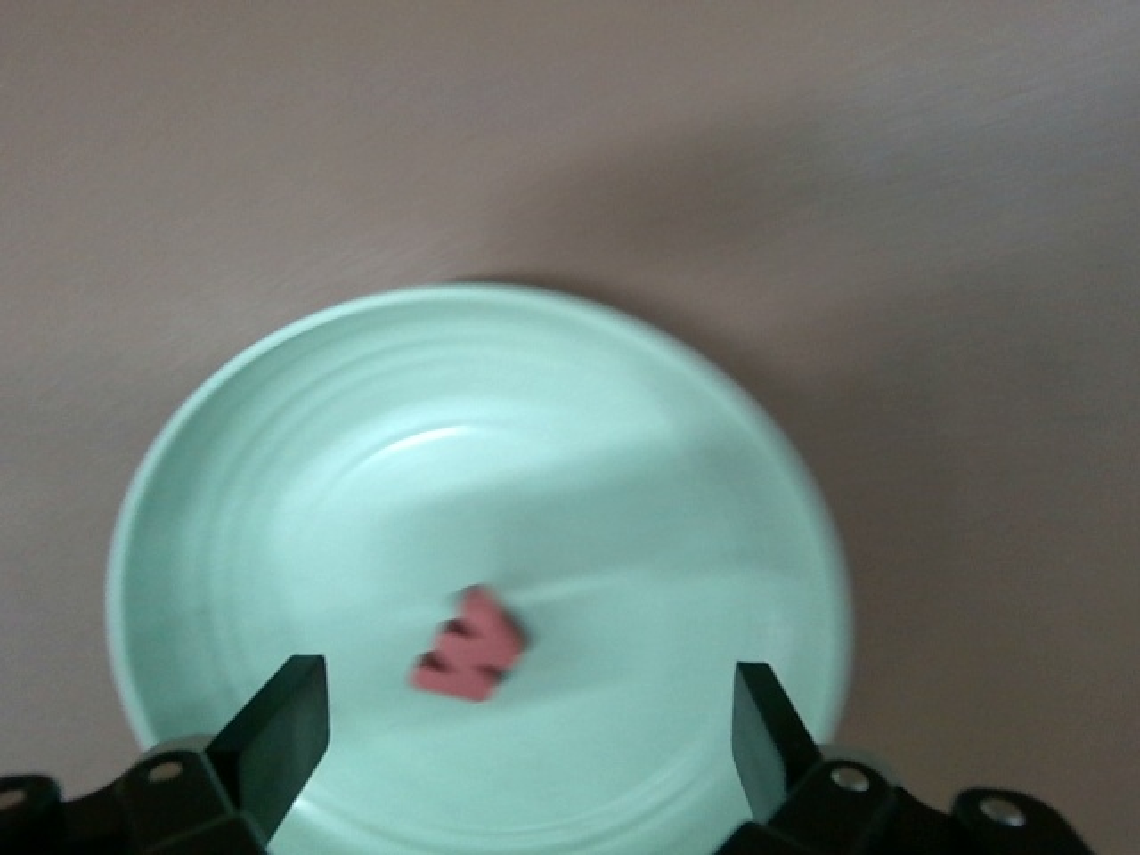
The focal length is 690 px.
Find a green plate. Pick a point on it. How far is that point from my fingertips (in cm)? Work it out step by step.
Where the fingertips would meet: pixel (532, 696), depth ≈ 16.4 cm
Green plate: pixel (414, 446), depth ≈ 19.6 cm
Ahead = object depth − fingertip depth = 19.6 − 16.4 = 3.2 cm
Right of the fingertips ≈ -3.5 cm
Down from the fingertips ≈ -5.9 cm
Straight-line distance = √(ahead² + right² + down²) = √(3.2² + (-3.5)² + (-5.9)²) = 7.6 cm
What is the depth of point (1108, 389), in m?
0.195
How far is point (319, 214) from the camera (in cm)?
18.7
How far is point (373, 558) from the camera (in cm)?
20.4
